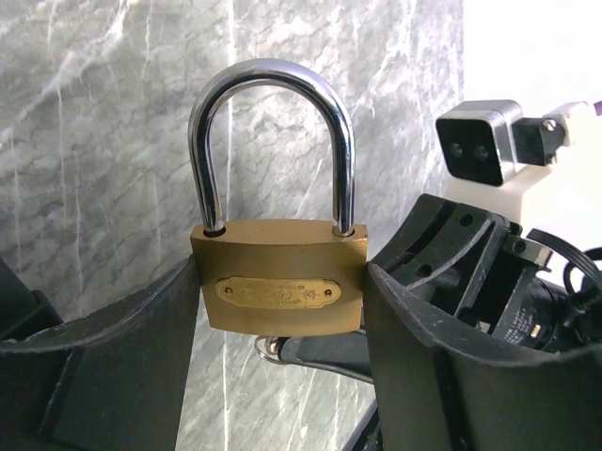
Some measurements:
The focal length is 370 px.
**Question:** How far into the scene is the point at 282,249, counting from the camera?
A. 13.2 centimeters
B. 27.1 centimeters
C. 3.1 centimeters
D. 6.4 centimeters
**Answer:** A

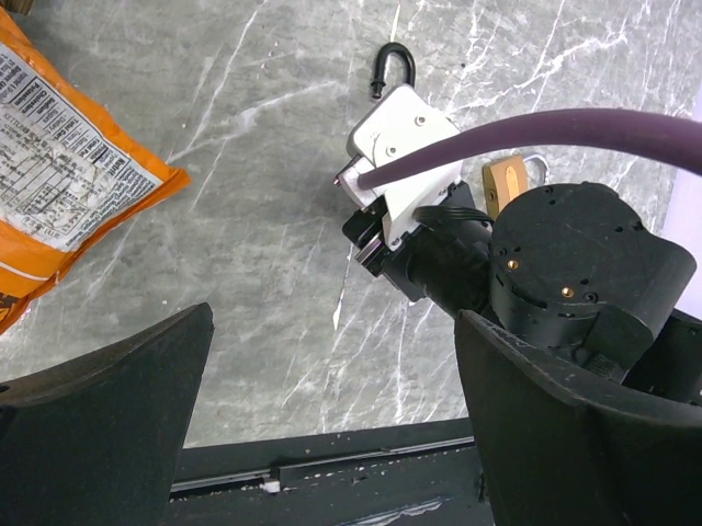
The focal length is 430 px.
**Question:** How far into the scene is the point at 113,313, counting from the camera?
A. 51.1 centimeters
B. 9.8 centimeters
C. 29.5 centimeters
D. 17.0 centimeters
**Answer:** C

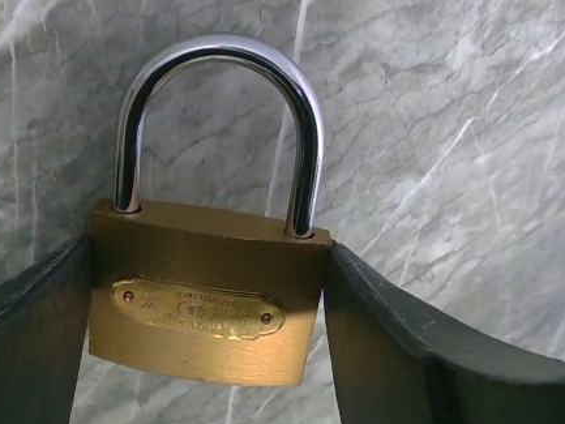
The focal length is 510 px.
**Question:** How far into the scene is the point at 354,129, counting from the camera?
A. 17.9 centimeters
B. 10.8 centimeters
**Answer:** A

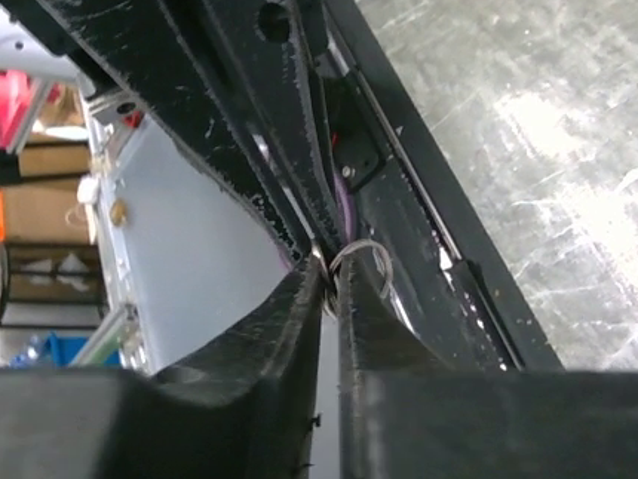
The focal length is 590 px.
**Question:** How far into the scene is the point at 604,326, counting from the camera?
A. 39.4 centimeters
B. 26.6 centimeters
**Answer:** A

